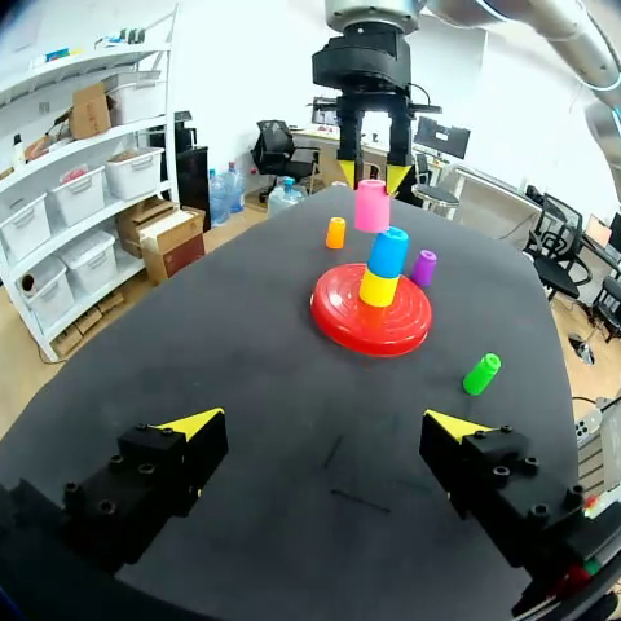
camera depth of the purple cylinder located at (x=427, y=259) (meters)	0.44
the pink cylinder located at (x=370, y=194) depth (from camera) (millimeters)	272
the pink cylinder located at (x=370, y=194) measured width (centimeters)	4
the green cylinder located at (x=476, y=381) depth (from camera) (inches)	11
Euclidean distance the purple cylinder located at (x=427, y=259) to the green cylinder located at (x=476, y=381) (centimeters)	23
